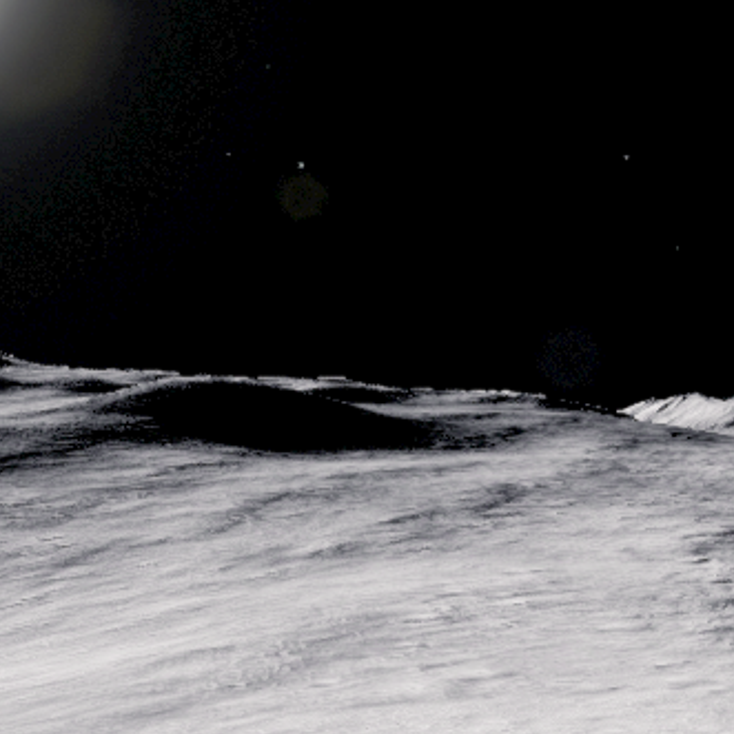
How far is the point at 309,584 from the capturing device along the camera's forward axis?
33.0m

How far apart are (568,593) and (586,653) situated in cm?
967

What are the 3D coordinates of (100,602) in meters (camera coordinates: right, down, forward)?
(-11.61, 10.15, 34.28)

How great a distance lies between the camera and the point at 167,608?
102ft

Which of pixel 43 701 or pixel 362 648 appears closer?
pixel 43 701

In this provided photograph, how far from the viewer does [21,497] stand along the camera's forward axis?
2585 inches

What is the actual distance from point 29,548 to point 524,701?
42956 millimetres

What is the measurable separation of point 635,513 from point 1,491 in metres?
54.7

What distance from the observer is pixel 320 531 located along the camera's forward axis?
46884 mm

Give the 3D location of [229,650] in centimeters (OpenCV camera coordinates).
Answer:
(-391, 817, 2265)

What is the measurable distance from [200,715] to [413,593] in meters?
14.8

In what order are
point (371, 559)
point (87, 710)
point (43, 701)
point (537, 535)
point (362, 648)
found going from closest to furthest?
point (87, 710)
point (43, 701)
point (362, 648)
point (371, 559)
point (537, 535)

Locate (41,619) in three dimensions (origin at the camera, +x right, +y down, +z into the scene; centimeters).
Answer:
(-1330, 1018, 3227)

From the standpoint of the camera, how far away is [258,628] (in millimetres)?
25592

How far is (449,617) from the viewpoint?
24444mm

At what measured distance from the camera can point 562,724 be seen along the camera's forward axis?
480 inches

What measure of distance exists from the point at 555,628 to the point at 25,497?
184 ft

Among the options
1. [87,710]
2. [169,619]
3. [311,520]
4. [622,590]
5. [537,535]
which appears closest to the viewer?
[87,710]

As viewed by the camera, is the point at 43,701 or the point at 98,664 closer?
the point at 43,701

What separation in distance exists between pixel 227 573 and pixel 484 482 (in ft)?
106

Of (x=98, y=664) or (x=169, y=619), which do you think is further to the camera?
(x=169, y=619)

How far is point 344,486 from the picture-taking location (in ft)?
210

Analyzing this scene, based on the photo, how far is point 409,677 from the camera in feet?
55.7
